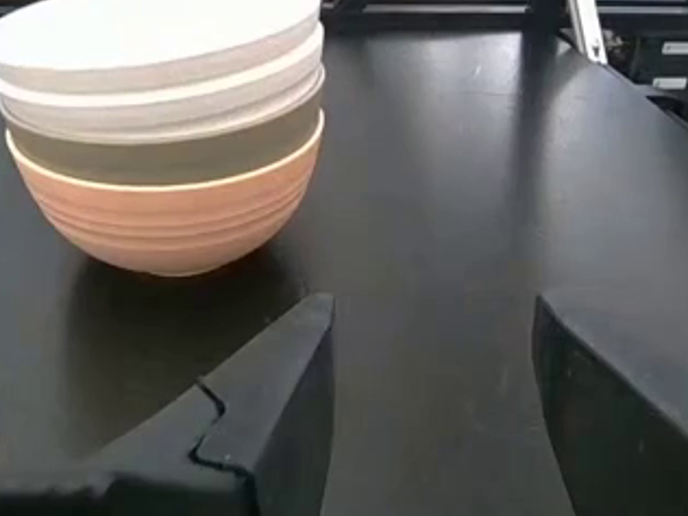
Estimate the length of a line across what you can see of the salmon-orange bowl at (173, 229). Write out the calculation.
True size ≈ 12.0 cm
Opposite edges: (39, 206), (304, 192)
Size in pixels = √((304 - 39)² + (206 - 192)²) = 265 px
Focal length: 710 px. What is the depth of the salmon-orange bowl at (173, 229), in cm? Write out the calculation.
Depth = focal length · true size / size in pixels = 710 · 12.0 / 265 = 32.2 cm
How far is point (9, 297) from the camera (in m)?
0.348
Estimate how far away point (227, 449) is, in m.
0.061
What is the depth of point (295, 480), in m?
0.075
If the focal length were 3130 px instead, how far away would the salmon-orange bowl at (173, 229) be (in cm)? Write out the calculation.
Depth = focal length · true size / size in pixels = 3130 · 12.0 / 265 = 141.7 cm
